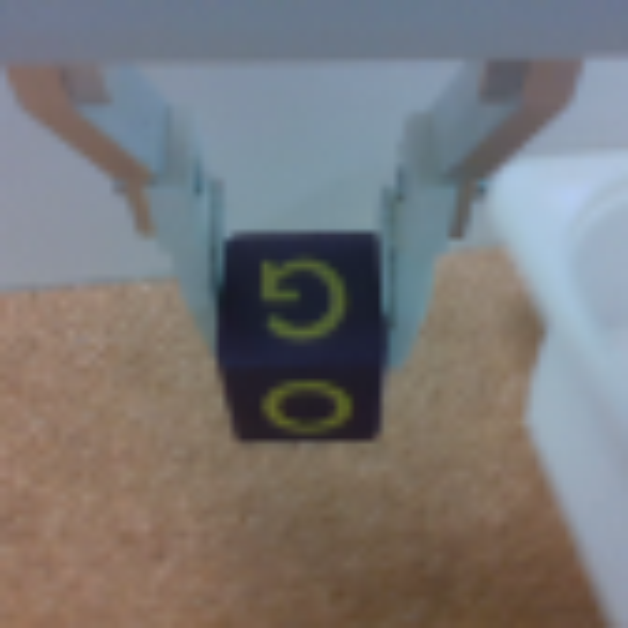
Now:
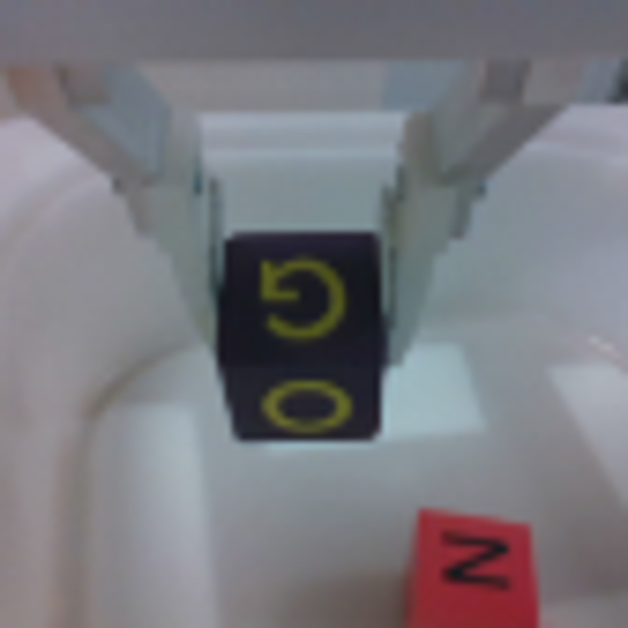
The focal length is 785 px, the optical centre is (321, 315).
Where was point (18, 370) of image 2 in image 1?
[560, 369]
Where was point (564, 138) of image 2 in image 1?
out of view
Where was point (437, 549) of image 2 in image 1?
out of view
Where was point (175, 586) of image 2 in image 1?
out of view
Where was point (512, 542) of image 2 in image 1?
out of view
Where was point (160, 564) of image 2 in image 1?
out of view
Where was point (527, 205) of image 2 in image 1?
out of view
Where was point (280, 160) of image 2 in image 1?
out of view
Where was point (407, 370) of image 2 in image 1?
out of view
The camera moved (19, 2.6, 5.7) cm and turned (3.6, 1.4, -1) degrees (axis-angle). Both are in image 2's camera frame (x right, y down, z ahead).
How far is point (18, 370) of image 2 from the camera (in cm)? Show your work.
In image 1: (560, 369)
Lens distortion: small
Corrected for the turn = (560, 369) rotated by (-3.6, -1.4, 1) degrees = (539, 422)
Disparity in x = 539 - 18 = 521 px
Pixels from centre = 539 - 321 = 218 px
Depth = (focal length * move right - pixels from centre * move ahead) / disparity = (785 * 19 - 218 * 5.7) / 521 = (14915 - 1242.6) / 521 = 13672.4 / 521 = 26.2 cm
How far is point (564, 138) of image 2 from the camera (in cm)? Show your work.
In image 1: out of view, so can't triangulate
Depth by eye ≈ 33.2 cm
